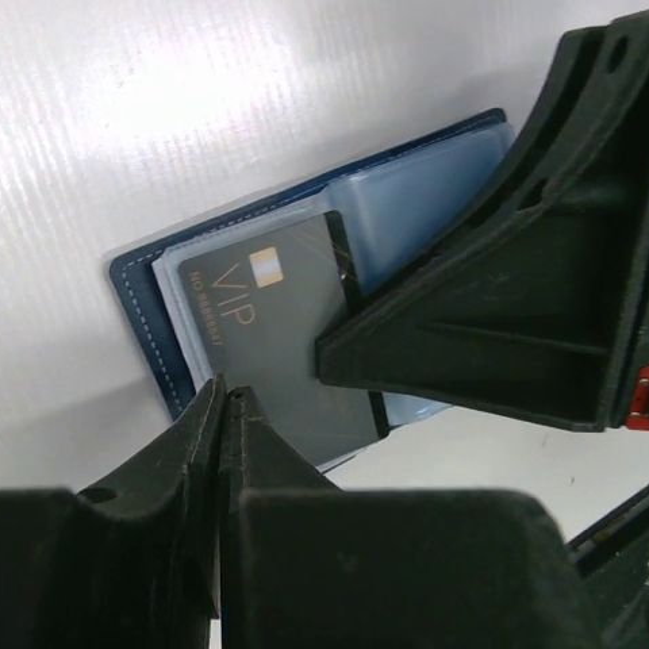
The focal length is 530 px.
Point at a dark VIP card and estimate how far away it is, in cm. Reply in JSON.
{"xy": [264, 294], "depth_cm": 16.8}
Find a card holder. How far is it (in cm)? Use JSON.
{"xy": [444, 168], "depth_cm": 18.3}
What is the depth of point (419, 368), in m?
0.162
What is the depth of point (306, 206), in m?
0.171
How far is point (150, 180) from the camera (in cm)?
15.8
